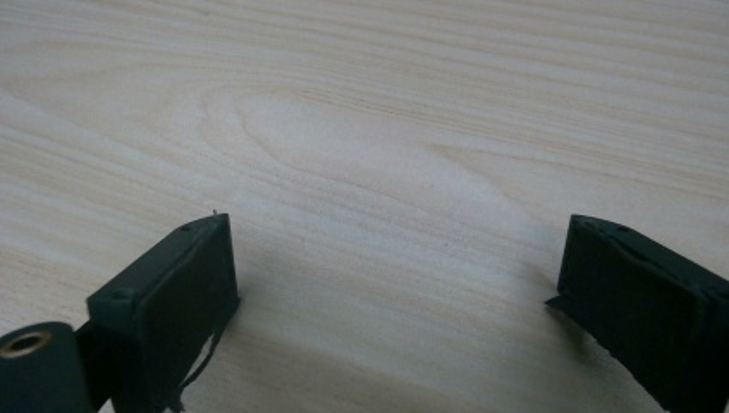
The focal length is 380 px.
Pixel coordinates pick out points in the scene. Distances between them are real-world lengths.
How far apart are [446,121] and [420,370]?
0.259 ft

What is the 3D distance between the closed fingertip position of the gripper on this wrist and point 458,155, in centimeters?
3.2

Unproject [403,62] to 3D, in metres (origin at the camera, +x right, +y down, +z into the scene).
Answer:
(0.015, -0.054, 0.140)

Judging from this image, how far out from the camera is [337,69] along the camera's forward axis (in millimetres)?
139

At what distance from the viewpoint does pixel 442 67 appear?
0.139m

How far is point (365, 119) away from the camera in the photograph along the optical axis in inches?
5.02

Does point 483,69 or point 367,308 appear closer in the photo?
point 367,308

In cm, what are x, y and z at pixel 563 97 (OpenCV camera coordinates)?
(7.0, -3.9, 13.1)

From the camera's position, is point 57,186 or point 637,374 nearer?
point 637,374

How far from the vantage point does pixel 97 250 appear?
106mm

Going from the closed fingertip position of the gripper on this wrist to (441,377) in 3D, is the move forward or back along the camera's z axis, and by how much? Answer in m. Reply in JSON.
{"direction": "back", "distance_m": 0.023}

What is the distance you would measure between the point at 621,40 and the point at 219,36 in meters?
0.159

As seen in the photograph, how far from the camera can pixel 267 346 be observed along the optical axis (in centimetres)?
9.3

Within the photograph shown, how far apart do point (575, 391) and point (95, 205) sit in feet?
0.463

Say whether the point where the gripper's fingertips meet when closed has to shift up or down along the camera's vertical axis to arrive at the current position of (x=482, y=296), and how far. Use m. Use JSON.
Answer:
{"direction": "down", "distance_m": 0.017}

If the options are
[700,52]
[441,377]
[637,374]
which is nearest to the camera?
[637,374]

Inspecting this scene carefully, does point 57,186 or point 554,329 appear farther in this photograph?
point 57,186

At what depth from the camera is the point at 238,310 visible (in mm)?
98

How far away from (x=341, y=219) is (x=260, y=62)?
7.3 centimetres

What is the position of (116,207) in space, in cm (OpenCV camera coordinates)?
(-7.5, 0.0, 11.2)

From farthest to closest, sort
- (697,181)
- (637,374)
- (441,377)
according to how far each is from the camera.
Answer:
(697,181) > (441,377) > (637,374)

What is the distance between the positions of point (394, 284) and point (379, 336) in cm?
1.4

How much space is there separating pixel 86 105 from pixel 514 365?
160 mm

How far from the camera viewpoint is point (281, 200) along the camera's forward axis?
0.370 ft

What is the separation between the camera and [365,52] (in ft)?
0.469

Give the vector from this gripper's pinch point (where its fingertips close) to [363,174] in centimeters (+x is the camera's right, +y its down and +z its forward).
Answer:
(-0.9, -1.6, 0.4)

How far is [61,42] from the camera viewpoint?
148mm
